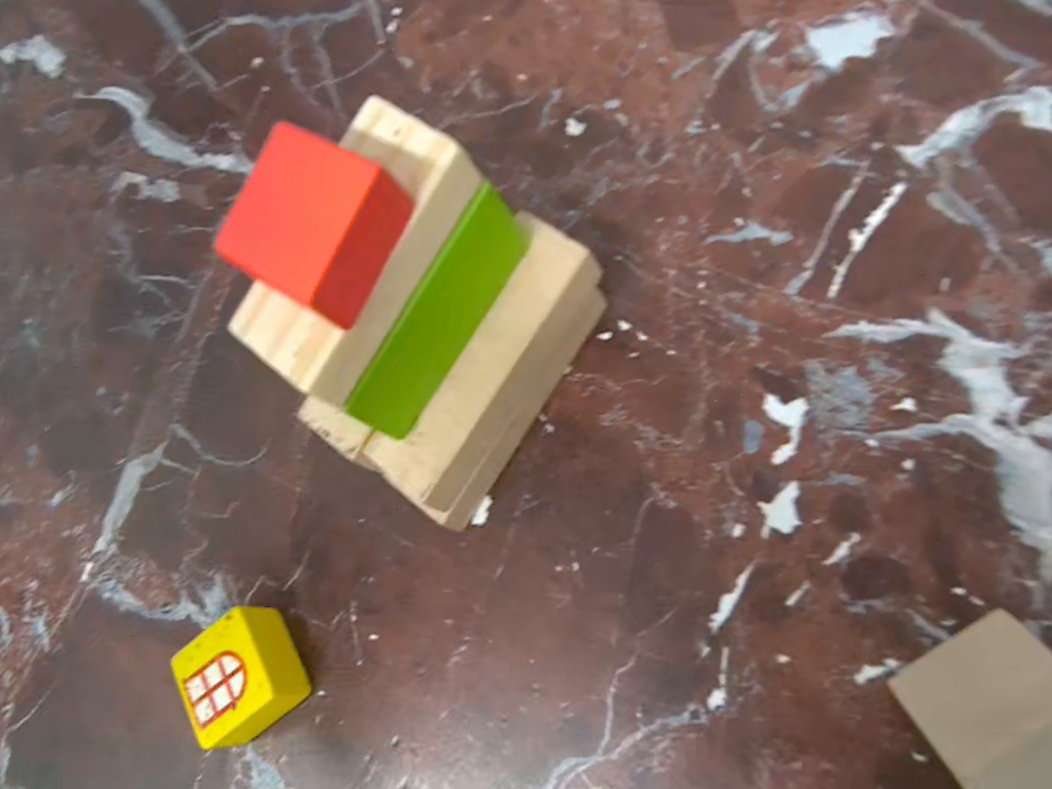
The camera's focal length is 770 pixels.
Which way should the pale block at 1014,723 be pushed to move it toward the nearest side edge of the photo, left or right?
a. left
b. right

b

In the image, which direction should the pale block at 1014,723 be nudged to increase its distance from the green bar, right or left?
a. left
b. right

b

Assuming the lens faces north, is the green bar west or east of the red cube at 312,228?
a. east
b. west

a

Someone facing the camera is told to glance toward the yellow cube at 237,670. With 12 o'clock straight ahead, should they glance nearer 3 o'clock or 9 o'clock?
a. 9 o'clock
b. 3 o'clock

b

